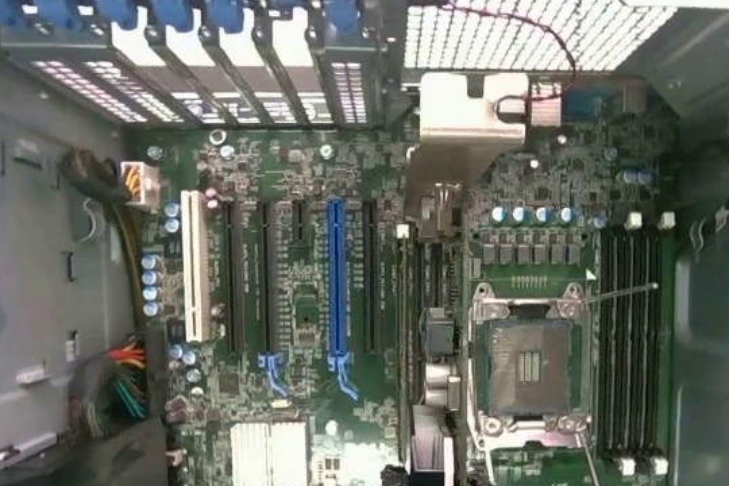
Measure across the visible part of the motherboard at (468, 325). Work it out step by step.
Real size ≈ 30.6 cm
Edge pixels: (167, 343), (670, 313)
Apparent size = √((670 - 167)² + (343 - 313)²) = 504 px
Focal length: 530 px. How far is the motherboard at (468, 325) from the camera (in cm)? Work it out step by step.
Depth = focal length × real size / apparent size = 530 × 30.6 / 504 = 32.2 cm
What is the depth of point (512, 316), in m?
0.322
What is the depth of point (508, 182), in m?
0.320
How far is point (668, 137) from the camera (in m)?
0.322
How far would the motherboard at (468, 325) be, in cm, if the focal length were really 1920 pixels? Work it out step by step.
Depth = focal length × real size / apparent size = 1920 × 30.6 / 504 = 116.6 cm
